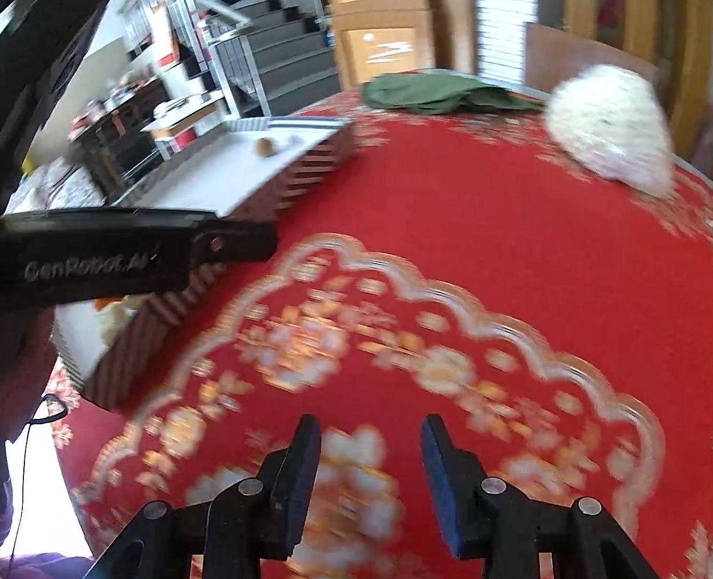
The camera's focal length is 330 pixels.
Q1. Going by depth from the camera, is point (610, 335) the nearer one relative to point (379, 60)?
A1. Yes

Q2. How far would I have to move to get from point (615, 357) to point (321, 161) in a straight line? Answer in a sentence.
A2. Measured point to point, point (615, 357) and point (321, 161) are 271mm apart.

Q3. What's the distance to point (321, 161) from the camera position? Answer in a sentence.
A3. From where the picture was taken, point (321, 161) is about 279mm away.

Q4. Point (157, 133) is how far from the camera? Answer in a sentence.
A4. The estimated depth of point (157, 133) from the camera is 1960mm.

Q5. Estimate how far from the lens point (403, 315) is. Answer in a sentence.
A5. In camera coordinates, point (403, 315) has a depth of 187mm.

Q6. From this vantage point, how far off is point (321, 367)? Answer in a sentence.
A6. The distance between the lens and point (321, 367) is 174mm.

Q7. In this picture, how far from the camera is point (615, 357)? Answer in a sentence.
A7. The distance between the lens and point (615, 357) is 146mm.

